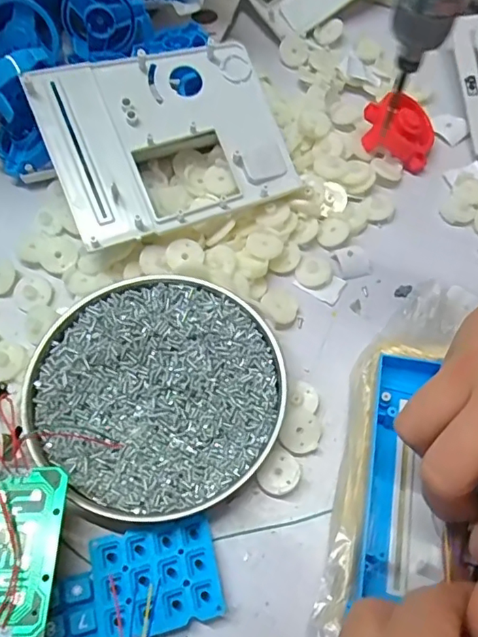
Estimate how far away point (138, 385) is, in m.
0.28
